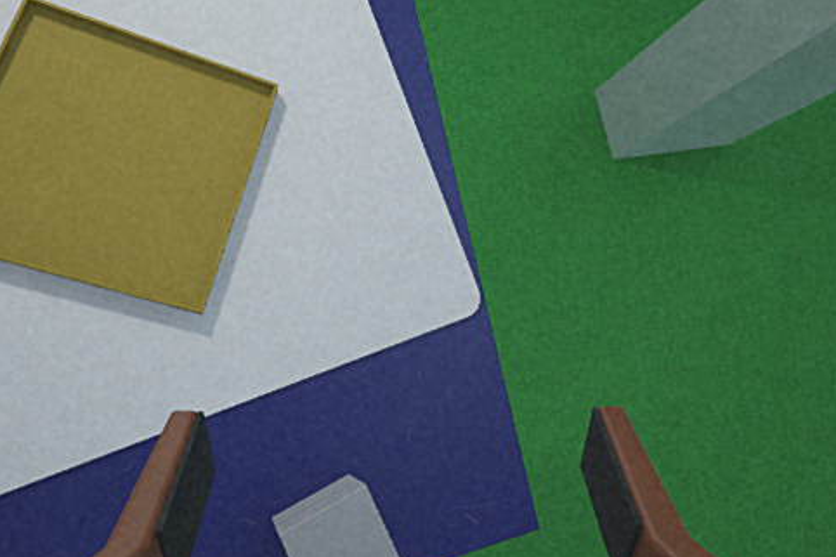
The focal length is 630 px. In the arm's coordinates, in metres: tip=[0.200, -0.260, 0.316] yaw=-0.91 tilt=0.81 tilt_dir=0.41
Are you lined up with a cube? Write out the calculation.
Cube: pixel (337, 528)
Spot straight below the gripper: (275, 410)
Offset right in the image ≈ 0.033 m
Offset up in the image ≈ -0.065 m
Image right, in the arm's axes = (cos(yaw), sin(yaw)) = (cos(-0.91), sin(-0.91)) = (0.614, -0.790)
Image up, in the arm's axes = (-sin(yaw), cos(yaw)) = (0.790, 0.614)
Move = offset right × image right + offset up × image up = 0.033 × (0.614, -0.790) + (-0.065) × (0.790, 0.614) = (-0.031, -0.066) m
Goal = tip + move = (0.200, -0.260) + (-0.031, -0.066) = (0.169, -0.326) m
Distance to move = √((-0.031)² + (-0.066)²) = 0.073 m
Lined up (within 0.02 m)? 0.073 ≥ 0.02, so no
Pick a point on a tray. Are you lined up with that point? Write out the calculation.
Tray: pixel (101, 158)
Spot straight below the gripper: (275, 410)
Offset right in the image ≈ -0.121 m
Offset up in the image ≈ 0.165 m
Image right, in the arm's axes = (cos(yaw), sin(yaw)) = (cos(-0.91), sin(-0.91)) = (0.614, -0.790)
Image up, in the arm's axes = (-sin(yaw), cos(yaw)) = (0.790, 0.614)
Move = offset right × image right + offset up × image up = -0.121 × (0.614, -0.790) + 0.165 × (0.790, 0.614) = (0.056, 0.197) m
Goal = tip + move = (0.200, -0.260) + (0.056, 0.197) = (0.256, -0.063) m
Distance to move = √(0.056² + 0.197²) = 0.205 m
Lined up (within 0.02 m)? 0.205 ≥ 0.02, so no
